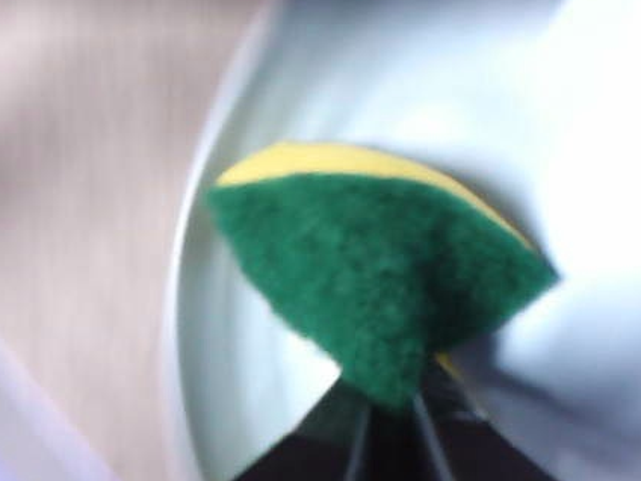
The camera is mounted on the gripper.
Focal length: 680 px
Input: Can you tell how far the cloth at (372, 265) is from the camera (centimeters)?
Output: 14.5 centimeters
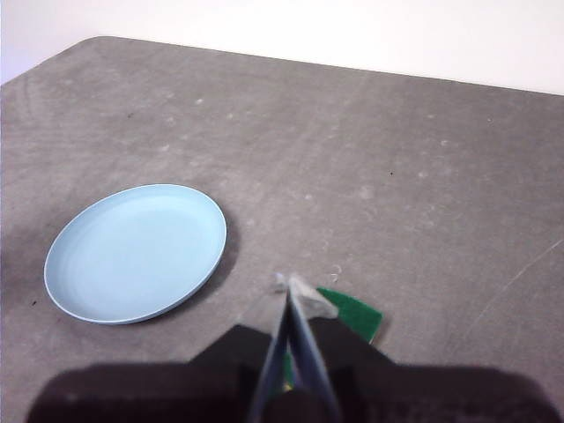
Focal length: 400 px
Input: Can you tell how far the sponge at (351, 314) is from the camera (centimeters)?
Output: 36.7 centimeters
